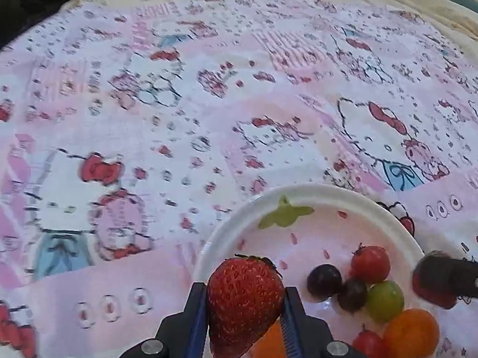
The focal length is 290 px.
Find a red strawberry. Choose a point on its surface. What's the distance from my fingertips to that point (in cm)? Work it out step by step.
Where the fingertips would meet: pixel (243, 296), depth ≈ 13.1 cm
Red strawberry: pixel (244, 309), depth ≈ 10.0 cm
Forward = object depth - fingertip depth = 10.0 - 13.1 = -3.1 cm
Right of the fingertips ≈ 0.1 cm
Down from the fingertips ≈ -0.3 cm
Total distance = √(forward² + right² + down²) = √((-3.1)² + 0.1² + (-0.3)²) = 3.1 cm
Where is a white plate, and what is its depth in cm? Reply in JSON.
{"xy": [334, 198], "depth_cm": 23.4}
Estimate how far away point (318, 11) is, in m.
0.496
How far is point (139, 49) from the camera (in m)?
0.339
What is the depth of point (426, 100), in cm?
34.5
